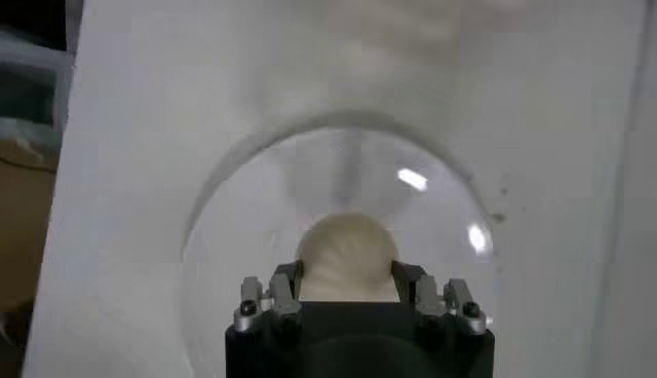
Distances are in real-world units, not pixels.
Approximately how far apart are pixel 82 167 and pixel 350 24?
0.959 ft

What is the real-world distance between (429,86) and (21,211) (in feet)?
3.307

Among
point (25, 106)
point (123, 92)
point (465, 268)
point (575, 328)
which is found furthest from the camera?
point (25, 106)

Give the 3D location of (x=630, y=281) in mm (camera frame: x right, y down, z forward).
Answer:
(350, 107, 391)

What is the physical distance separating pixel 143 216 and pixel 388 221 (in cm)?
24.0

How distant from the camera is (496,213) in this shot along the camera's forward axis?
37.6 cm

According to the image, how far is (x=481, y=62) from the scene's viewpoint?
365 millimetres

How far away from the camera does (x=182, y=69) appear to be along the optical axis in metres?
0.318

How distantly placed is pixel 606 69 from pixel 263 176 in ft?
1.348

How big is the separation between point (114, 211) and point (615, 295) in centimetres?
56.2

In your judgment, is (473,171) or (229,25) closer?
(229,25)

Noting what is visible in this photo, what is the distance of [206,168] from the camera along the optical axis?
32.5 cm

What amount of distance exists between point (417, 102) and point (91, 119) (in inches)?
12.48

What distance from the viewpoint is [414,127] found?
356 millimetres

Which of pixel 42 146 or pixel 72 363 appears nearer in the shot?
pixel 72 363

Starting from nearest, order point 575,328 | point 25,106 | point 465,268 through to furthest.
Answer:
1. point 465,268
2. point 575,328
3. point 25,106

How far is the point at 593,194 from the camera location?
39.3cm

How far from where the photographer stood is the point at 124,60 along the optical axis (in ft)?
1.019

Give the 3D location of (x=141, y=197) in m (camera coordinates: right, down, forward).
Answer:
(-0.181, 0.007, 0.317)

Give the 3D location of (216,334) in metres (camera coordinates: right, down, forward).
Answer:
(-0.111, 0.138, 0.321)

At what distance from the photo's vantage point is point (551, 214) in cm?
38.6

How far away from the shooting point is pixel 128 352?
1.046ft

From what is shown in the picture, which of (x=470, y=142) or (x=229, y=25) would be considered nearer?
(x=229, y=25)
